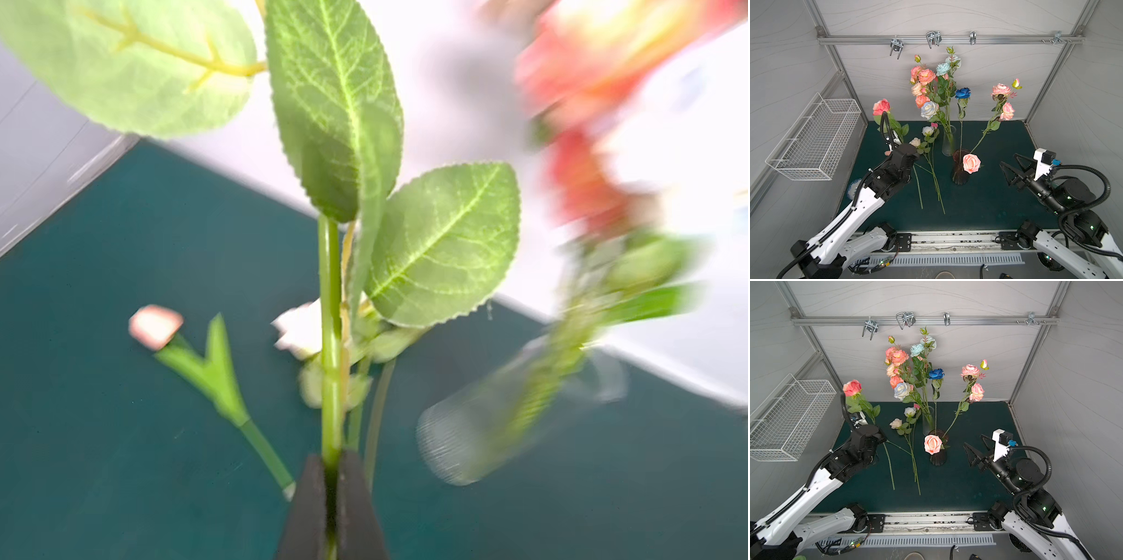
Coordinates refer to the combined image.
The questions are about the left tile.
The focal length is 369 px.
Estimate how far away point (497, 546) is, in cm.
38.6
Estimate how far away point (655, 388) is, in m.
0.604
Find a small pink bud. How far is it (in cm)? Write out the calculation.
Position in the image: (156, 325)
Edges: (137, 311), (172, 337)
Apparent span = √((172 − 137)² + (337 − 311)²) = 44 px
Real span ≈ 5.0 cm
Distance = focal length × real span / apparent span = 369 × 5.0 / 44 = 41.9 cm
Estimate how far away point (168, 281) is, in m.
0.466
